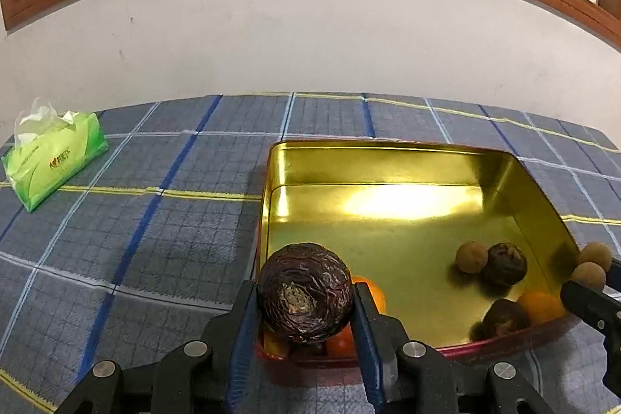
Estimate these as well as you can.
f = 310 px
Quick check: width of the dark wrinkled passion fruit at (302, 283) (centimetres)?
~3.4 centimeters.
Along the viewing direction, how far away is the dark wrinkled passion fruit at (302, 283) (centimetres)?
~10.7 centimeters.
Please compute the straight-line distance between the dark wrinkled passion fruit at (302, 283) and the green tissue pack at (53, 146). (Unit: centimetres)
~34.0 centimeters.
